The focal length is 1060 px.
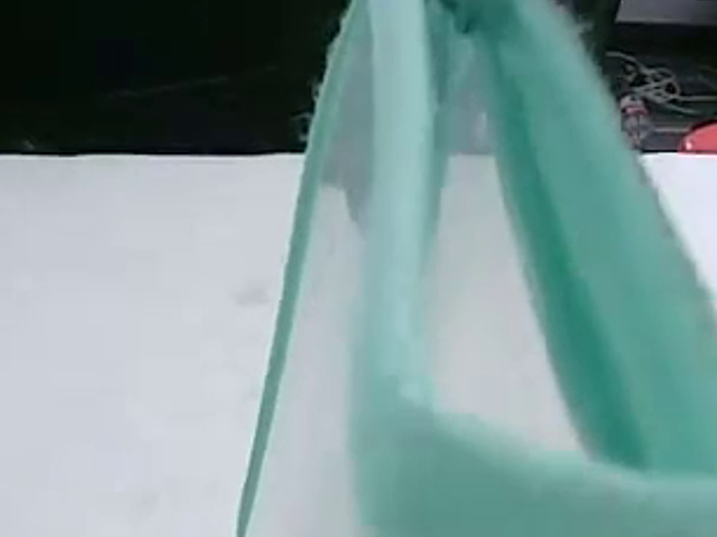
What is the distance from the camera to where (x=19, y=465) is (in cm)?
30.5

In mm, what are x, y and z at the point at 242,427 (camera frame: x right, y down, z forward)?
(-37, 51, 336)

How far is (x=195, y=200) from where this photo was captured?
16.36 inches

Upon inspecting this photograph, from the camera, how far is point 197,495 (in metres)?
0.31

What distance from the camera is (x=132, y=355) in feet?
1.14

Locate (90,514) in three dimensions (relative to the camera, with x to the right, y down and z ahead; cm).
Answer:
(-7.7, 7.0, 29.8)

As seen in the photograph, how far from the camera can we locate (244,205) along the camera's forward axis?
1.380ft

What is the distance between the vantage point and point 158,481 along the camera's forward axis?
0.31 meters

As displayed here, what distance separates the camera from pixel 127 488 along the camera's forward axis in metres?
0.31

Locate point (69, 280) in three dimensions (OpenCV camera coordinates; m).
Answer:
(-0.101, 0.004, 0.369)

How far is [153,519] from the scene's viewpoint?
11.85 inches

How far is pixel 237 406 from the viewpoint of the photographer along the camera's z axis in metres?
0.34
